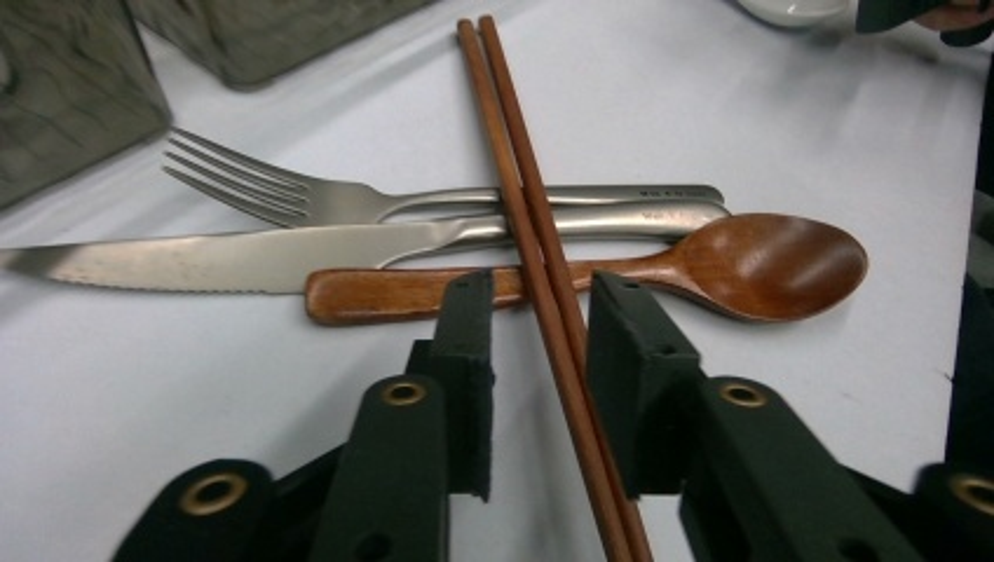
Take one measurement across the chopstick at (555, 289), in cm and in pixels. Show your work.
Real span ≈ 1.2 cm
Endpoints: (532, 296), (570, 285)
Span in pixels = √((570 - 532)² + (296 - 285)²) = 40 px
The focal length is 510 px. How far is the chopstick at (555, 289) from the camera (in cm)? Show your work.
Distance = focal length × real span / span in pixels = 510 × 1.2 / 40 = 15.3 cm
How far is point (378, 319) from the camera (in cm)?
14.6
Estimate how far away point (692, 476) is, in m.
0.073
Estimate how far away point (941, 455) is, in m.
0.158
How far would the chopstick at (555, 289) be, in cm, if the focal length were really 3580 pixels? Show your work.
Distance = focal length × real span / span in pixels = 3580 × 1.2 / 40 = 107.4 cm
